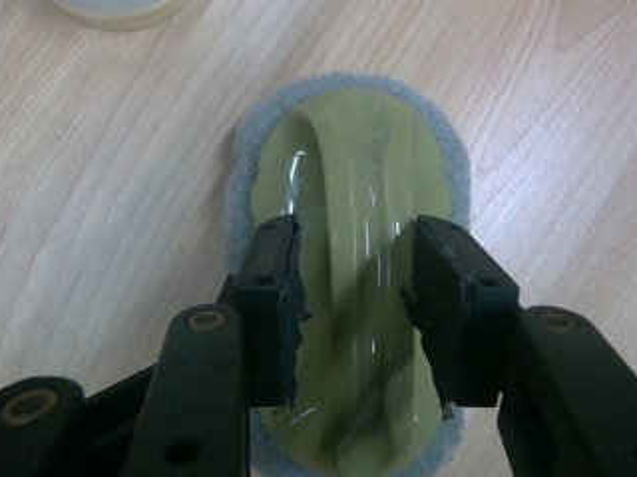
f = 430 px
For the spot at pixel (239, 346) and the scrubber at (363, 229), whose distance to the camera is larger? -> The scrubber at (363, 229).
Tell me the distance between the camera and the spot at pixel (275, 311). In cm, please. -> 7.6 cm.
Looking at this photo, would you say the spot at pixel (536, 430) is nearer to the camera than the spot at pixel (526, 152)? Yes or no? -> Yes.
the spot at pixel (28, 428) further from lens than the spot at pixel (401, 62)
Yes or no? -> No.
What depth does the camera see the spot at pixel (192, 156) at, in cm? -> 15.6 cm.
